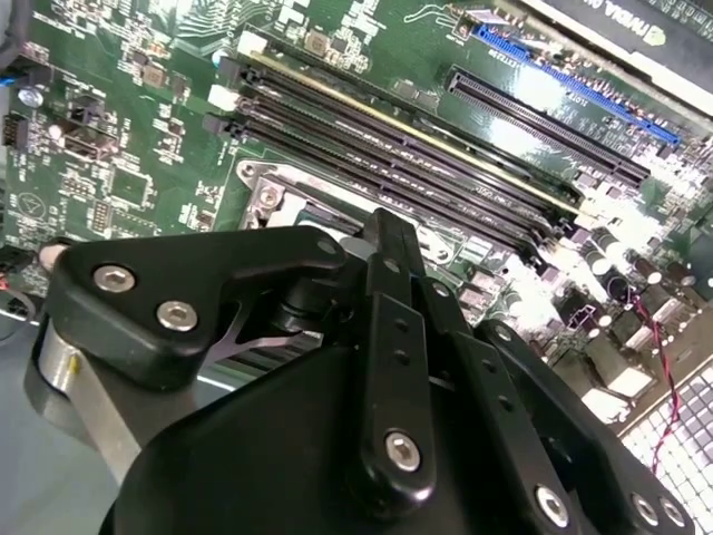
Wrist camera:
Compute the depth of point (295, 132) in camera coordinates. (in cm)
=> approx. 17.7 cm
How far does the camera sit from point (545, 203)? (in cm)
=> approx. 18.9 cm
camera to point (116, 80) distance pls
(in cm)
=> approx. 17.1 cm
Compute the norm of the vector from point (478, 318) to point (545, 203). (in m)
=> approx. 0.067 m
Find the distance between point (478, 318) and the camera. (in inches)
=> approx. 8.9 in
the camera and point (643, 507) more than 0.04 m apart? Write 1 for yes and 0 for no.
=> 1
